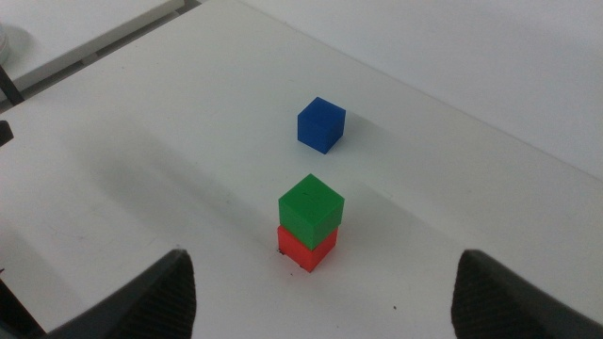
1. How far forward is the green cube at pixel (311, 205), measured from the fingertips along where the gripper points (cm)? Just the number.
29.4
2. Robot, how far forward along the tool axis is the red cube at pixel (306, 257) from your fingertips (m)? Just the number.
0.315
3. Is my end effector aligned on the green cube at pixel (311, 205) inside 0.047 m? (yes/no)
no
